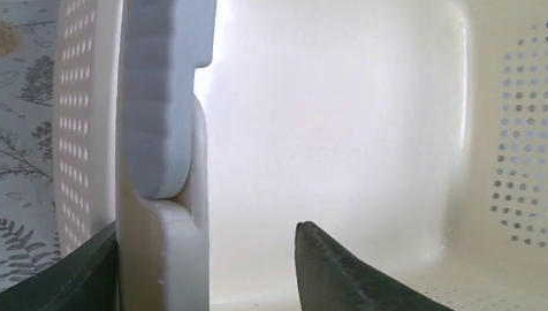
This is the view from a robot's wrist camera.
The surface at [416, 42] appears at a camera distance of 37.5 centimeters.
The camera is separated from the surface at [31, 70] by 31.8 centimeters.
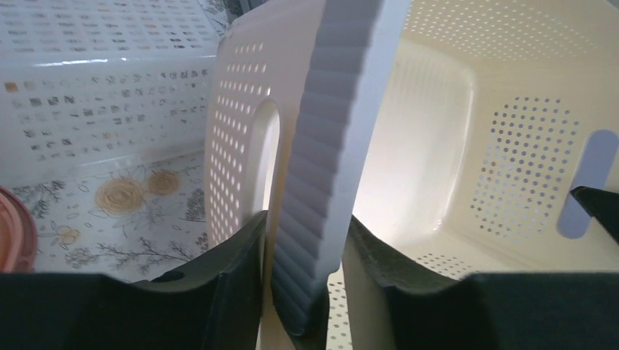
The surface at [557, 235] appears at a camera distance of 33.5 centimeters.
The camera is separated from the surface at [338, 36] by 8.4 centimeters.
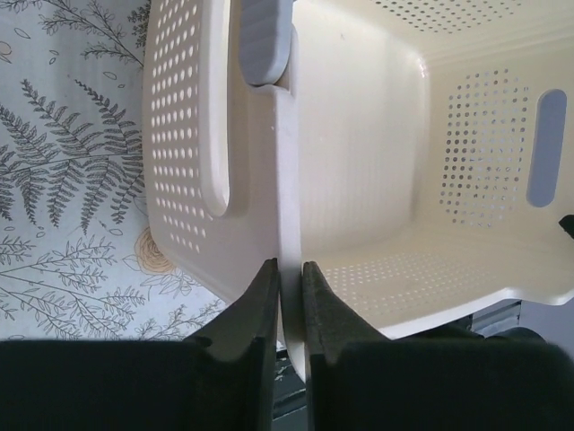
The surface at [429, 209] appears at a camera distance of 44.7 centimeters.
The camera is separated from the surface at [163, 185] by 23.9 centimeters.
